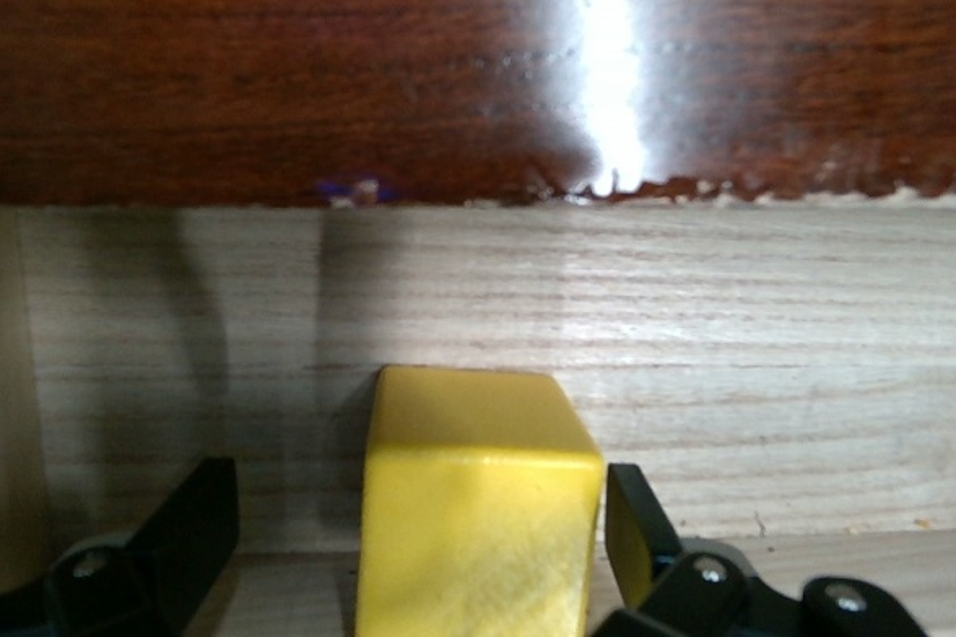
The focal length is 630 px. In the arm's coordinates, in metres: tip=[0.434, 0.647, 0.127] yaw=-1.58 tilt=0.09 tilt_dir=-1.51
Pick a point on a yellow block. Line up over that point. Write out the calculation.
Yellow block: at (485, 473)
Where the gripper would land: (427, 478)
Offset right in the image ≈ 0.011 m
Offset up in the image ≈ 0.017 m
Image right, in the arm's axes = (cos(yaw), sin(yaw)) = (cos(-1.58), sin(-1.58)) = (-0.009, -1.000)
Image up, in the arm's axes = (-sin(yaw), cos(yaw)) = (1.000, -0.009)
Move = offset right * image right + offset up * image up = 0.011 * (-0.009, -1.000) + 0.017 * (1.000, -0.009) = (0.017, -0.011) m
Target = tip + move = (0.434, 0.647) + (0.017, -0.011) = (0.451, 0.636) m
Length of the move = sqrt(0.017^2 + (-0.011)^2) = 0.02025 m
Already lined up (within 0.02 m)? 0.02025 >= 0.02, so no
